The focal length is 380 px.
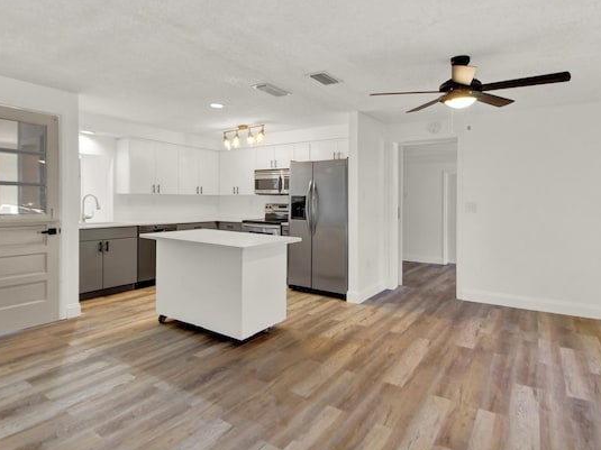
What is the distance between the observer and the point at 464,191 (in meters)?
4.80

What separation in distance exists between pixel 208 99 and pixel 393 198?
2852mm

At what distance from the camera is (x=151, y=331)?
143 inches

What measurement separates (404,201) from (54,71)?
6.41m

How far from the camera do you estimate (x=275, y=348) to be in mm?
3232

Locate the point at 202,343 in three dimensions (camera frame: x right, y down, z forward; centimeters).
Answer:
(-85, 104, 333)

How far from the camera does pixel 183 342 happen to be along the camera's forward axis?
3.36m

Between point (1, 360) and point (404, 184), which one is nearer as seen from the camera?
point (1, 360)

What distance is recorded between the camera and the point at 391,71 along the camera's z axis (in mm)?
3179

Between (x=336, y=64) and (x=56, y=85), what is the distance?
107 inches

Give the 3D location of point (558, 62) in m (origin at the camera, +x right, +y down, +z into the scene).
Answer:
(2.00, -1.26, 2.90)

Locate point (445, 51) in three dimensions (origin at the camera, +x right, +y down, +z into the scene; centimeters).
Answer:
(105, -126, 273)

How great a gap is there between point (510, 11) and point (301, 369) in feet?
8.83

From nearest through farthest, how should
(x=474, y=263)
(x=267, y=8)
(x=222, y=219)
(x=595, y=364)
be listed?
(x=267, y=8)
(x=595, y=364)
(x=474, y=263)
(x=222, y=219)

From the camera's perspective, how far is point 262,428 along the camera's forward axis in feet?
6.93

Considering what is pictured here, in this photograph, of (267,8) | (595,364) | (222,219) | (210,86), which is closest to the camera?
(267,8)

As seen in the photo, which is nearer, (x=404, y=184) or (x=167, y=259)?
(x=167, y=259)

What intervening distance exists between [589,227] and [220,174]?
18.3ft

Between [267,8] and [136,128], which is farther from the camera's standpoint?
[136,128]

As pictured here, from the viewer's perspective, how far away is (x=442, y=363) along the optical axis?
9.69 ft

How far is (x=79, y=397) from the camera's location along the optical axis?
8.00 feet

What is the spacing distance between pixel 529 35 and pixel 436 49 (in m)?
0.59

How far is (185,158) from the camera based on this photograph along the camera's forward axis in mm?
6430
